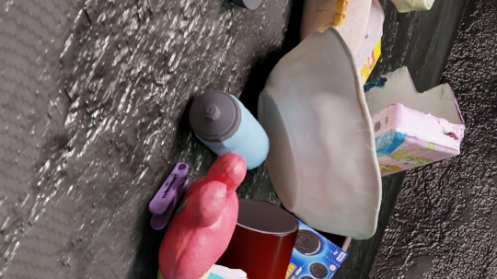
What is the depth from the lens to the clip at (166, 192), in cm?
59.1
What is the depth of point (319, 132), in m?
0.711
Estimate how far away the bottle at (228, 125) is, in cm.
63.4
